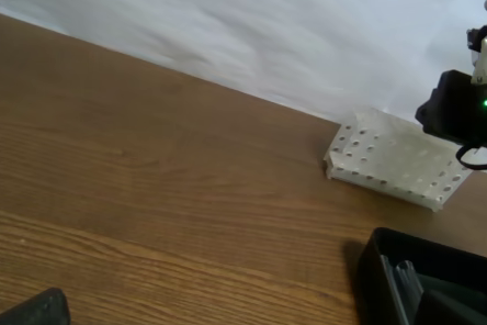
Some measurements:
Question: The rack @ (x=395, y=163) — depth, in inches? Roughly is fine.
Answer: Somewhere near 19in.

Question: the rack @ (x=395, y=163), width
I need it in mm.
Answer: Best guess: 104mm.

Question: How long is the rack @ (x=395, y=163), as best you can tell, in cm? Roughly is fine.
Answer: My estimate is 18cm.

